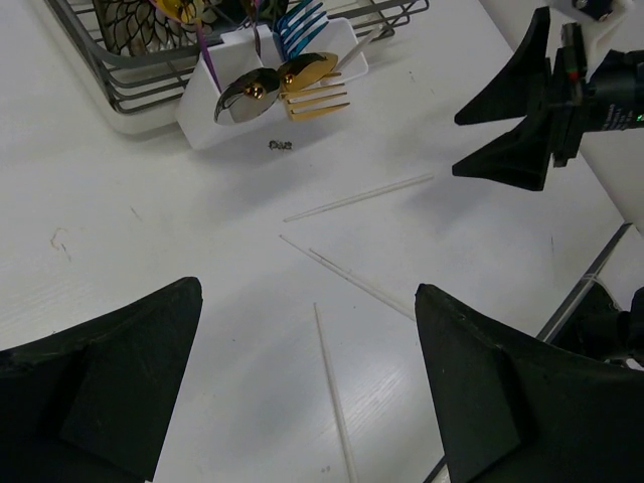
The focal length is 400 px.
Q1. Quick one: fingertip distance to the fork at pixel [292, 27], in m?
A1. 0.169 metres

